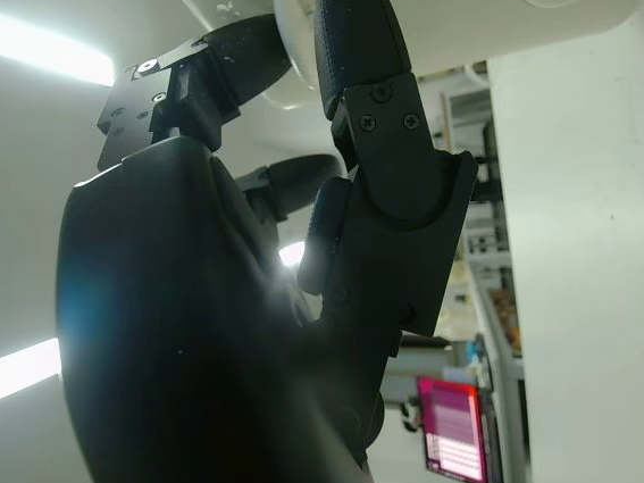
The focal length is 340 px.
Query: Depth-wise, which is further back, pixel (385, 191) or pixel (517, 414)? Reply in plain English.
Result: Pixel (517, 414), I'd say.
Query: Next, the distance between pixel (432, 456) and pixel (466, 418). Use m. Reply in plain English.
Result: About 0.183 m.
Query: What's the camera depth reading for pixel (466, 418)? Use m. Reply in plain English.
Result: Roughly 1.113 m from the viewpoint.
